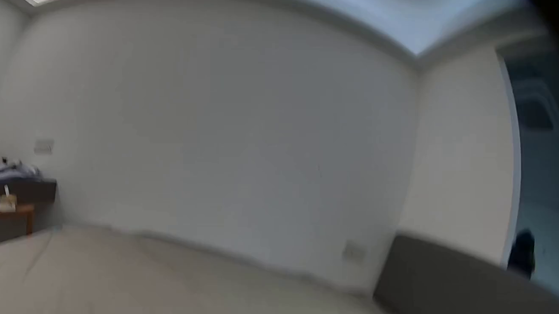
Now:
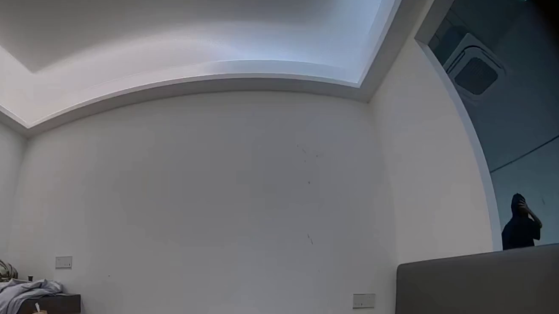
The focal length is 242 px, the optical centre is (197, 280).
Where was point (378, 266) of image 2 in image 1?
[378, 224]
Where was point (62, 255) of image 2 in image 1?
[44, 137]
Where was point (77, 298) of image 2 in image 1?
[52, 185]
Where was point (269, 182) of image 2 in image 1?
[292, 101]
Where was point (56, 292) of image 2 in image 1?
[30, 175]
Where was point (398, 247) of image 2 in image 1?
[403, 215]
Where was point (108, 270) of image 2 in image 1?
[92, 158]
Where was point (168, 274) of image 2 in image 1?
[158, 171]
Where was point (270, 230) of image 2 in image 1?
[280, 150]
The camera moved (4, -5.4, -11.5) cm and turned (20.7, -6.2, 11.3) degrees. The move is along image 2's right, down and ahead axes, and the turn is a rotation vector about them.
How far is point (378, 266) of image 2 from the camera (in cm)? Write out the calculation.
In image 1: (378, 224)
Lens distortion: too large to triangulate
Estimated depth: about 133.6 cm
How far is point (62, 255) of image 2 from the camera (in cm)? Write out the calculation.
In image 1: (44, 137)
Lens distortion: too large to triangulate
Estimated depth: about 174.7 cm
